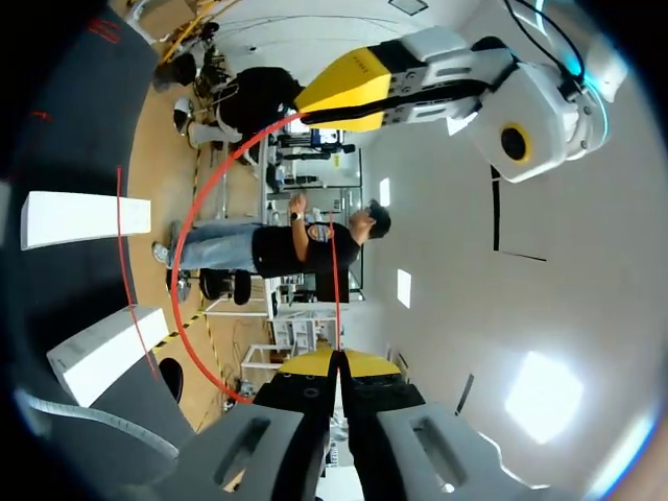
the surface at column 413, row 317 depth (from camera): 328.4 centimeters
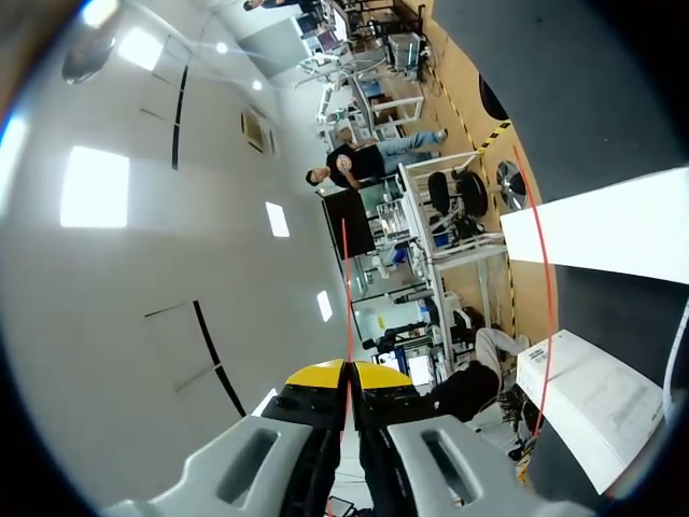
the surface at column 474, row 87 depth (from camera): 112.4 centimeters
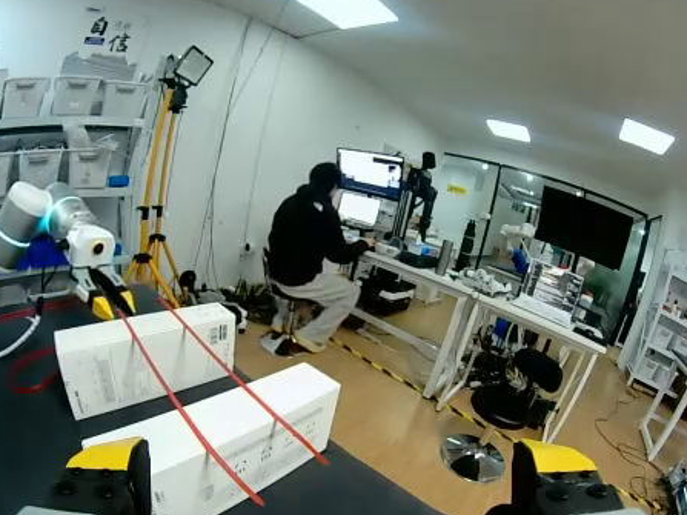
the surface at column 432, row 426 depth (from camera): 157.8 centimeters
